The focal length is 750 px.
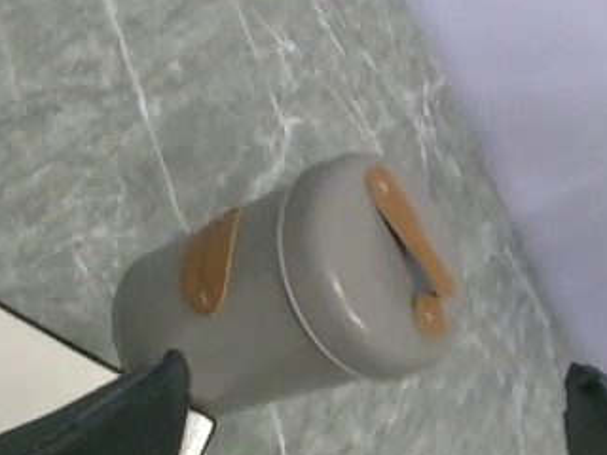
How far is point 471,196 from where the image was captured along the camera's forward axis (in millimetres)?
720

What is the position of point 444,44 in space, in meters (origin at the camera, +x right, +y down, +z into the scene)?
(0.148, -0.189, 0.775)

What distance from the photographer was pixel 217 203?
0.494 m

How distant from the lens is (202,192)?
1.605 ft

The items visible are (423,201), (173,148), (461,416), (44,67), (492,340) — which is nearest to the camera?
(423,201)

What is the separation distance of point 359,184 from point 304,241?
4.1cm

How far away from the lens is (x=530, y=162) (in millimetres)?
784

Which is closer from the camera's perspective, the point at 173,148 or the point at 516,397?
the point at 173,148

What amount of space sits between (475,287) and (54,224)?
1.300 feet

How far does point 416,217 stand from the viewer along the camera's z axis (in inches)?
13.64

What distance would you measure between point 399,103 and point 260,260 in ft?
1.279

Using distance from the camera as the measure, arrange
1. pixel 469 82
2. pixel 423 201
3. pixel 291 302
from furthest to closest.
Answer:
pixel 469 82
pixel 423 201
pixel 291 302

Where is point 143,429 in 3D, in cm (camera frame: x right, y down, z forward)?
(-2.6, 3.4, 12.5)

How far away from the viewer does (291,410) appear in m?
0.482

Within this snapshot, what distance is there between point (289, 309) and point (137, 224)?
16.0 cm

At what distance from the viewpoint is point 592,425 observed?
0.379ft

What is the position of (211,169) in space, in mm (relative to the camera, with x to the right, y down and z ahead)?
(-58, -37, 500)

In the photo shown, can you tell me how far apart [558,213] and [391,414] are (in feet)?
1.172

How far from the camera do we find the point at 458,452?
0.584 m

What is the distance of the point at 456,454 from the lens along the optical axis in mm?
581

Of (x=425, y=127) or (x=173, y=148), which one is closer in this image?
(x=173, y=148)

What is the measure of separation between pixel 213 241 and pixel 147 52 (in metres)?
0.188

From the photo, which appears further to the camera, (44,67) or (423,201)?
(44,67)
